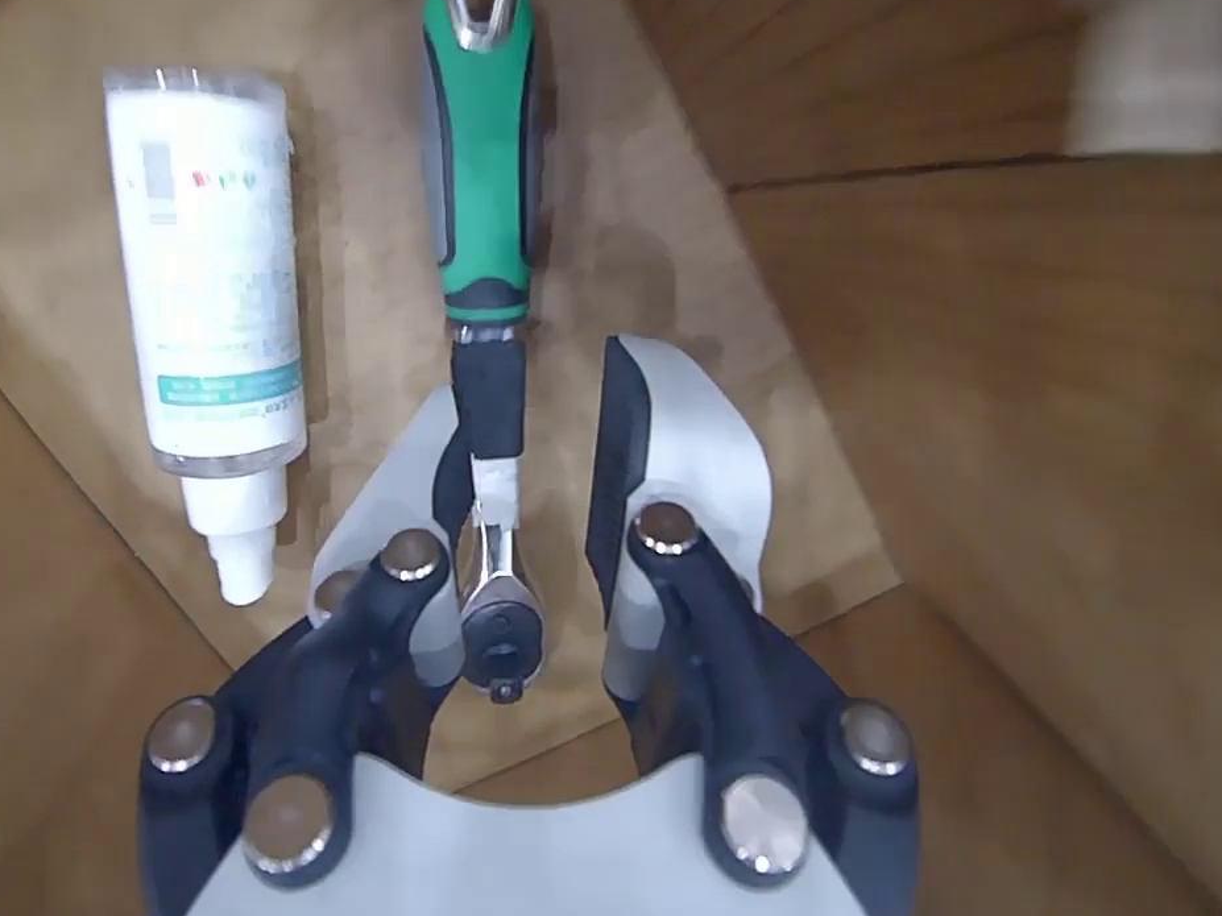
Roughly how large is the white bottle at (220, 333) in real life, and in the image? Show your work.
True span ≈ 13.7 cm
Endpoints: (190, 69), (251, 601)
Span in the image = √((251 − 190)² + (601 − 69)²) = 535 px
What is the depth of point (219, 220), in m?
0.141
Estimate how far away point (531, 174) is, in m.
0.154
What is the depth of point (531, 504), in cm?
20.4
